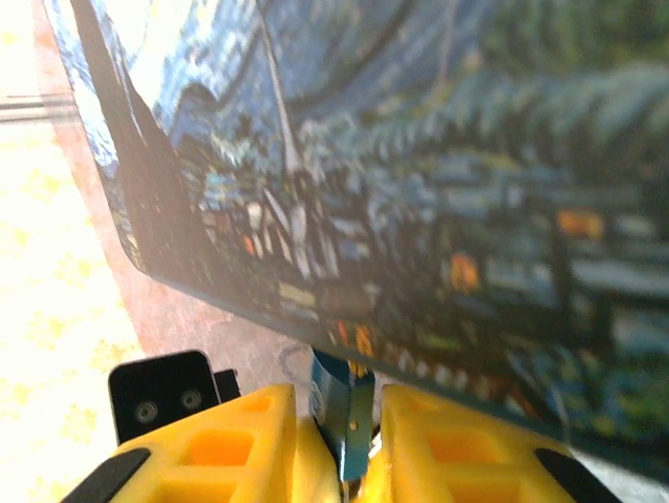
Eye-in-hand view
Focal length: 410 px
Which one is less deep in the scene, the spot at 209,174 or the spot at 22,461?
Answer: spot at 209,174
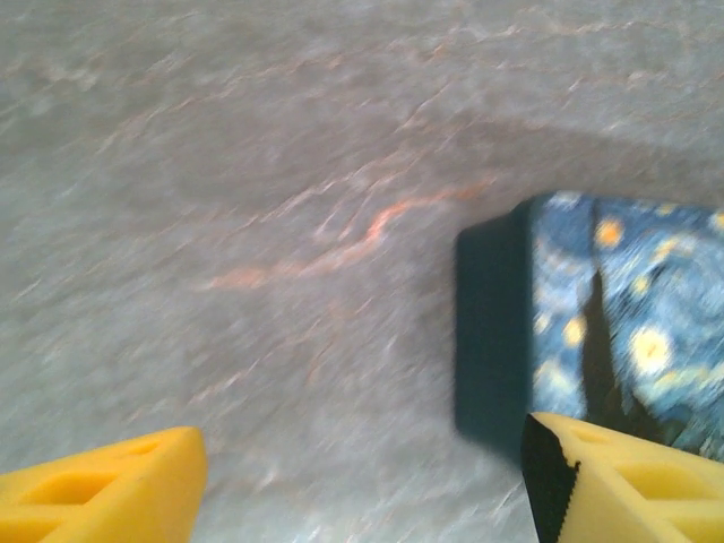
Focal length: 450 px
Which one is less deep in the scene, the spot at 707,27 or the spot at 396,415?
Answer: spot at 396,415
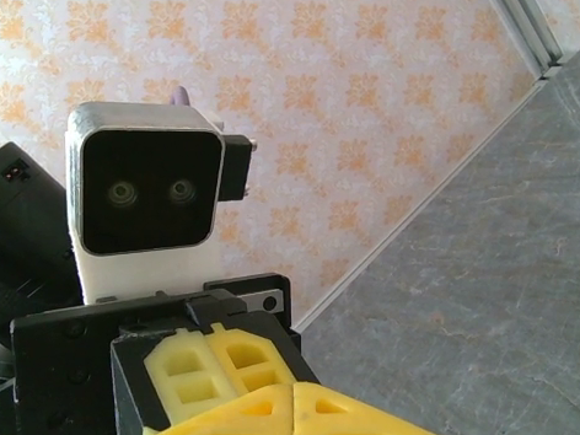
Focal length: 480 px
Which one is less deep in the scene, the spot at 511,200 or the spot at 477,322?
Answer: spot at 477,322
